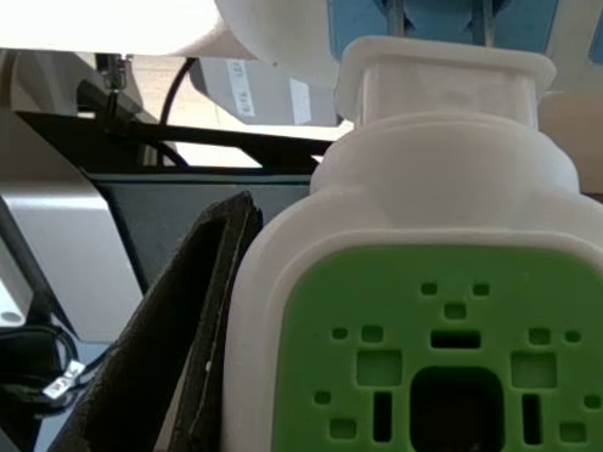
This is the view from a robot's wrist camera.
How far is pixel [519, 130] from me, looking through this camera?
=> 3.9 inches
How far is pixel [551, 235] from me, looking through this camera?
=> 3.5 inches
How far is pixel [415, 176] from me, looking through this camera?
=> 3.8 inches
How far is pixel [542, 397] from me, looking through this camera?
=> 3.2 inches
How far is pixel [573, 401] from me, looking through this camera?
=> 3.2 inches
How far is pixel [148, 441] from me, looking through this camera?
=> 3.8 inches
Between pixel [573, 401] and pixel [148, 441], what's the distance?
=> 2.0 inches
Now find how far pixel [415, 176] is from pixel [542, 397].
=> 1.2 inches
